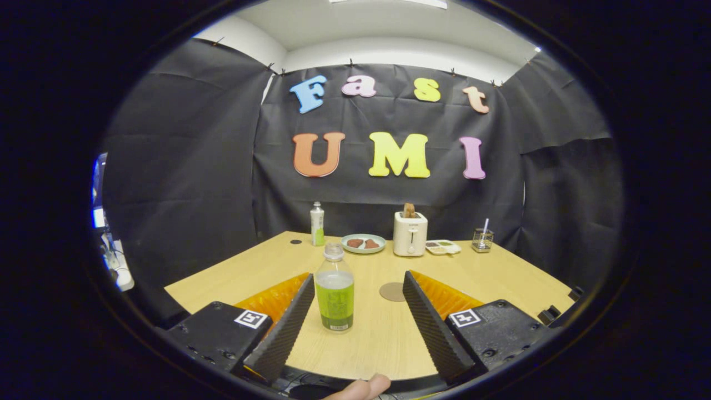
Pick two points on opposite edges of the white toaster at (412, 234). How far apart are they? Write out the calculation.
Physical size ≈ 12.8 cm
Edge pixels: (393, 233), (426, 235)
Apparent size = sqrt((426 - 393)^2 + (235 - 233)^2) = 33 px
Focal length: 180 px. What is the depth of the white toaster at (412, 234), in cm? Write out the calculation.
Depth = focal length * physical size / apparent size = 180 * 12.8 / 33 = 69.8 cm
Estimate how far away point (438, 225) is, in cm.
94.5
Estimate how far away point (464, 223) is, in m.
0.927
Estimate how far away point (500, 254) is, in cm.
57.9
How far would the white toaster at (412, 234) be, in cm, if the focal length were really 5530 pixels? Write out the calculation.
Depth = focal length * physical size / apparent size = 5530 * 12.8 / 33 = 2145.0 cm
